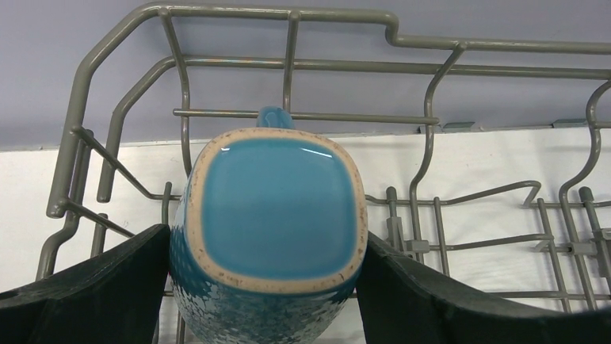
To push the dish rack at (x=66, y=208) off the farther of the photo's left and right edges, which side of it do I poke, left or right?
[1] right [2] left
2
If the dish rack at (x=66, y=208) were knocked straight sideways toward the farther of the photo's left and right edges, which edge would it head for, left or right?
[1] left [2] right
2
